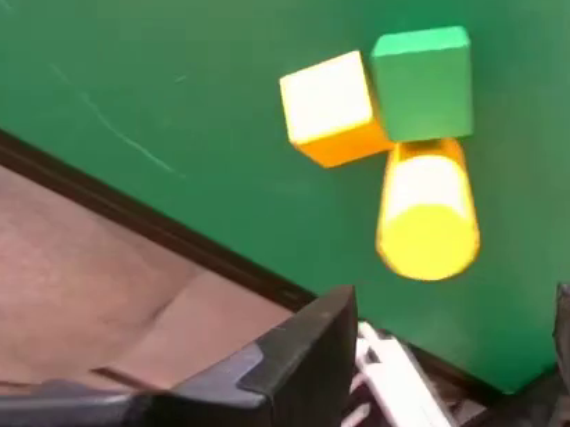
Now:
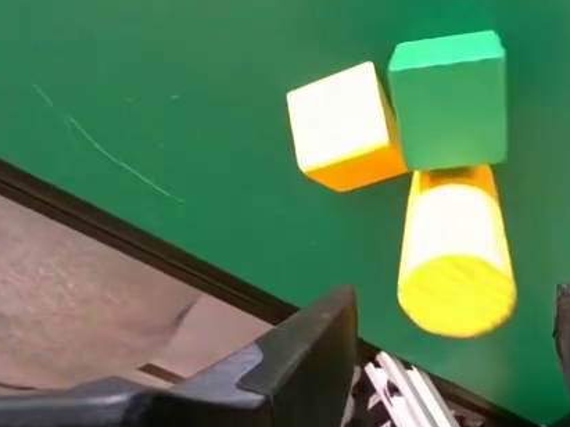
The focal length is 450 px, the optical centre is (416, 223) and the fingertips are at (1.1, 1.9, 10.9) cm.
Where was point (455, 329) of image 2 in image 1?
[427, 274]
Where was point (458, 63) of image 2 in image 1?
[431, 50]
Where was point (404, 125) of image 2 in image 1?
[385, 102]
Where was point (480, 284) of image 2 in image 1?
[449, 233]
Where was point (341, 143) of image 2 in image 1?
[330, 120]
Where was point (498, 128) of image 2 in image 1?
[465, 105]
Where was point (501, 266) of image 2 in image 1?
[467, 214]
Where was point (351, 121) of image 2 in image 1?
[339, 100]
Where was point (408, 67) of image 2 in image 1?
[389, 53]
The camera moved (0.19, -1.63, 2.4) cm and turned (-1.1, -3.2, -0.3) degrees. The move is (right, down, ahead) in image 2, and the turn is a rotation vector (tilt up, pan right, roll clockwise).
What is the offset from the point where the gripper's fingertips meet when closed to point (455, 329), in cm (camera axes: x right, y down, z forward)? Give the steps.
Same point in image 1: (427, 274)
Lens distortion: small
Without the rotation = (427, 274) rotated by (1.1, 3.2, 0.3) degrees = (452, 266)
Disparity in y = 266 - 329 = -63 px
Pixels from centre = 266 - 223 = 43 px
Depth = (focal length · move down - pixels from centre · move ahead) / disparity = (450 · (-1.63) - 43 · 2.4) / (-63) = (-733.5 - 103.2) / (-63) = -836.7 / (-63) = 13.3 cm
Right of the camera = (x - centre x) · depth / focal length = (455 - 416) · 13.3 / 450 = 1.2 cm
Down from the camera = (y - centre y) · depth / focal length = (329 - 223) · 13.3 / 450 = 3.1 cm
From the fingertips = (right, down, depth) - fingertips = (1.2, 3.1, 13.3) - (1.1, 1.9, 10.9) = (0.1, 1.2, 2.4) cm
Would the fingertips close on that exact spot? no
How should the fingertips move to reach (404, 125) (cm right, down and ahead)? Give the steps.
Same point in image 1: (385, 102)
Lens distortion: small
Without the rotation = (385, 102) rotated by (1.1, 3.2, 0.3) degrees = (411, 93)
Disparity in y = 93 - 125 = -32 px
Pixels from centre = 93 - 223 = -130 px
Depth = (focal length · move down - pixels from centre · move ahead) / disparity = (450 · (-1.63) - (-130) · 2.4) / (-32) = (-733.5 - (-312)) / (-32) = -421.5 / (-32) = 13.2 cm
Right of the camera = (x - centre x) · depth / focal length = (404 - 416) · 13.2 / 450 = -0.4 cm
Down from the camera = (y - centre y) · depth / focal length = (125 - 223) · 13.2 / 450 = -2.9 cm
From the fingertips = (right, down, depth) - fingertips = (-0.4, -2.9, 13.2) - (1.1, 1.9, 10.9) = (-1.5, -4.8, 2.3) cm
Would the fingertips close on that exact spot? no
